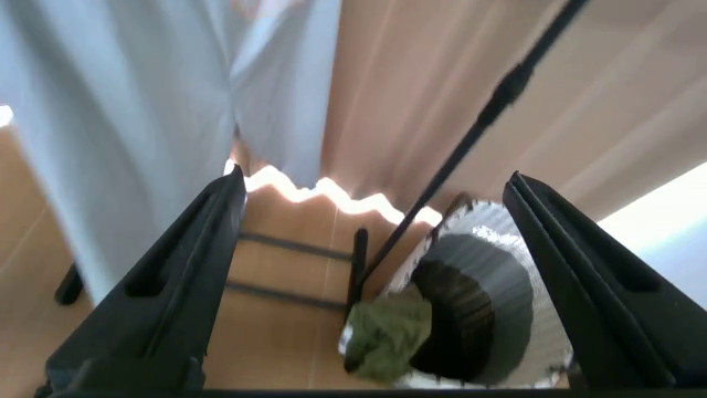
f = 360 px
**What's the range from the camera to pixel (250,327)? Roughly is fine.**
92 cm.

**What's the camera's distance to pixel (411,55)? Roughly is fine.**
81 cm.

**Camera-to-pixel (381,216) range? Roughly is fine.**
118 cm.

**What distance is pixel (420,95) from the camera at? Roughly is fine.**
91 cm.

**Depth reading at pixel (347,202)? Roughly is fine.**
117 cm.

**Depth estimate for pixel (657,218), please. Roughly is fine.**
101 cm.

**What's the z-distance of pixel (41,264) from the camera? Roughly is fine.**
84 cm.

**Distance of pixel (347,202) relative to pixel (420,95)? Roughly is fine.**
42 cm.

